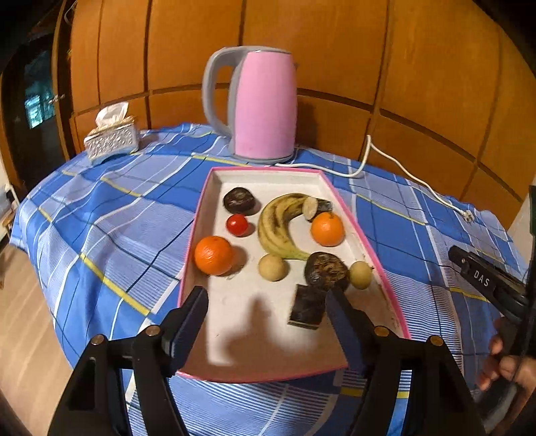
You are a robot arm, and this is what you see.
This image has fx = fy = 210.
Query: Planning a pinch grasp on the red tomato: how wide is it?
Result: 25mm
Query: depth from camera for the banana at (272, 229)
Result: 222mm
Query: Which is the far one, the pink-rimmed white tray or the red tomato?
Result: the red tomato
